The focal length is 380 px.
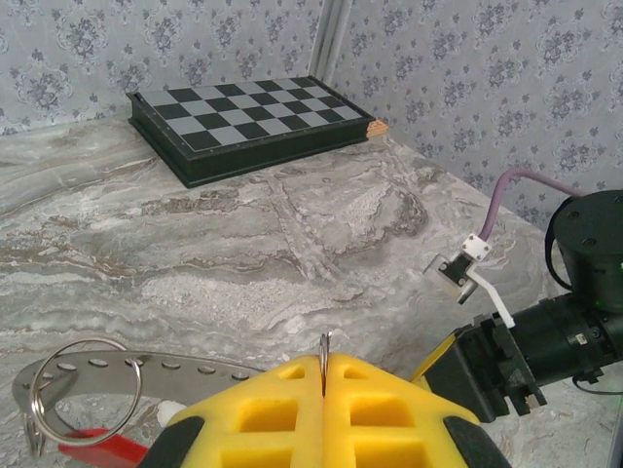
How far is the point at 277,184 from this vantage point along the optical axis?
1.752 feet

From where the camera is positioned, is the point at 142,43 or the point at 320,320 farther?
the point at 142,43

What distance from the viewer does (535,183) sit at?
2.206 feet

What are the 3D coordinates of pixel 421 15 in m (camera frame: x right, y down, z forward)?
(0.195, -0.403, 0.697)

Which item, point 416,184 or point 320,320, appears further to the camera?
point 416,184

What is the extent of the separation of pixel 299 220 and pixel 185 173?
0.154m

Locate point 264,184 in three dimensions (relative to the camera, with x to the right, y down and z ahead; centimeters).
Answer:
(-7.1, -6.8, 52.6)

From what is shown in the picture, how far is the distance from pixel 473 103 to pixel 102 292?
66.3cm

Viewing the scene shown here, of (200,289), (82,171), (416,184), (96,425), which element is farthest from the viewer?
(416,184)

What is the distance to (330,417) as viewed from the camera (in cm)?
6.3

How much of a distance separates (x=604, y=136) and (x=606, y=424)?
428mm

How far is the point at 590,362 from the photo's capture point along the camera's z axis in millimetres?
249

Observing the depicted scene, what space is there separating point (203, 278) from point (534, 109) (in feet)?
1.953

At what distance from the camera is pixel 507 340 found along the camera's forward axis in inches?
9.97

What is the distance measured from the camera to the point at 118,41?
0.535m

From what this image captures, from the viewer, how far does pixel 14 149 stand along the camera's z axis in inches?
18.07

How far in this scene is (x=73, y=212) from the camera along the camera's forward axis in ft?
1.344

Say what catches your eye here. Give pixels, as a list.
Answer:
- keyring (137, 386)
